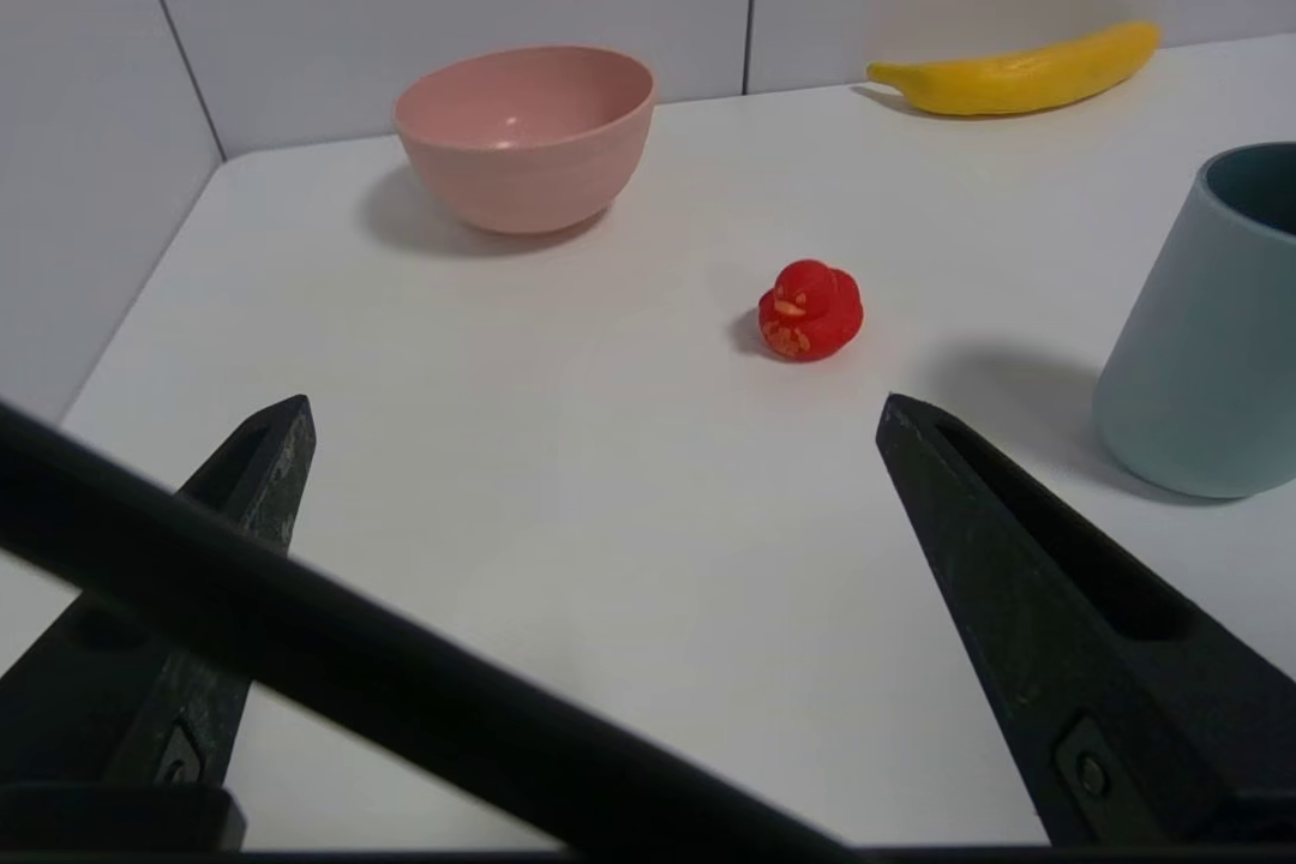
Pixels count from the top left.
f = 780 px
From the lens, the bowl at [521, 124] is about 51 cm away.
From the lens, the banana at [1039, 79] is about 48 cm away.
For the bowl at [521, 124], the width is 13 cm.
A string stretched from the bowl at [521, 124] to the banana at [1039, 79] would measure 33 cm.
